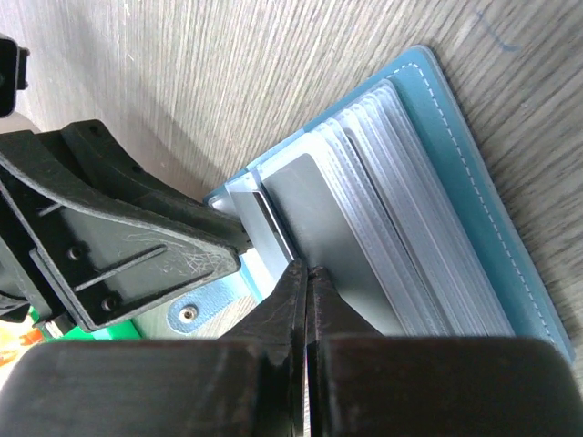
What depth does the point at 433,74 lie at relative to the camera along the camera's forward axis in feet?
0.334

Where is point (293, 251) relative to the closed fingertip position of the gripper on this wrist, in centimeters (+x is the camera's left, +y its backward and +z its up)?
(0.5, -0.1, 0.7)

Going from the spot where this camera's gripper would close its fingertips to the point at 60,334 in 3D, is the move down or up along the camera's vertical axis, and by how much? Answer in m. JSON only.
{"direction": "down", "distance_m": 0.035}

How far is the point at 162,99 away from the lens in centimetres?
21.7

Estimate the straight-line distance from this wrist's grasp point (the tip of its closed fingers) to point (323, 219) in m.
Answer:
0.031

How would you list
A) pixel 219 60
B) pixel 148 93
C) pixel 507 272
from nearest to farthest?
1. pixel 507 272
2. pixel 219 60
3. pixel 148 93

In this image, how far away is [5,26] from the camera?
339 mm

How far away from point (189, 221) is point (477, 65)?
0.473ft

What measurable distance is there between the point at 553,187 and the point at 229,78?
0.130 meters

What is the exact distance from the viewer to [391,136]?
106 mm

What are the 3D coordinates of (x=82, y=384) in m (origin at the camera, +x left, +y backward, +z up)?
(0.017, -0.032, -0.013)

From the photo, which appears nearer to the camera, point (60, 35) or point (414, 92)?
point (414, 92)

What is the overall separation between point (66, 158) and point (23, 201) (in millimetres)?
33

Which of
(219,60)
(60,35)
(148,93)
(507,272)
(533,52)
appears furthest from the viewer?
(60,35)

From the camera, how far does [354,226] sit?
0.373 feet

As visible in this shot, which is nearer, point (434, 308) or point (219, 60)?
point (434, 308)

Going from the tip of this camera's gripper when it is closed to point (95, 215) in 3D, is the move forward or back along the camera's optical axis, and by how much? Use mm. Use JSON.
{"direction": "forward", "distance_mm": 30}

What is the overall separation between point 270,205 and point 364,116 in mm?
57

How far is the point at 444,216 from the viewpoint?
0.110m

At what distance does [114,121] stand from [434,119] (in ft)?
0.772

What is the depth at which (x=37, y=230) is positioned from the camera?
18.4 cm

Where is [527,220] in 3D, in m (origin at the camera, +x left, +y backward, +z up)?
(-0.066, -0.106, -0.001)

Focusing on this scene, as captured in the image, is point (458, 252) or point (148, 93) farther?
point (148, 93)

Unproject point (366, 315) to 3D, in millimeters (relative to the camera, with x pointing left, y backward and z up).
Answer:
(-25, -127, -32)

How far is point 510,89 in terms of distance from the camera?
95 mm

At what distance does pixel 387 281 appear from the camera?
4.47 inches
